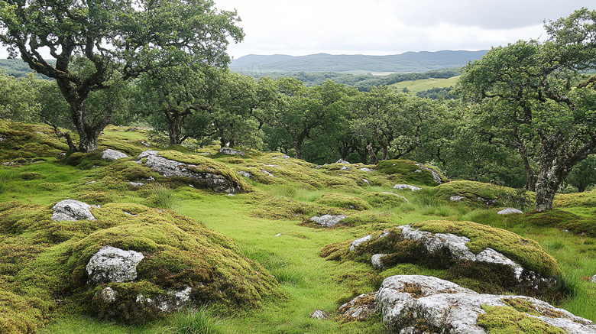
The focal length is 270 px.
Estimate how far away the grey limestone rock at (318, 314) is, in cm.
526.2
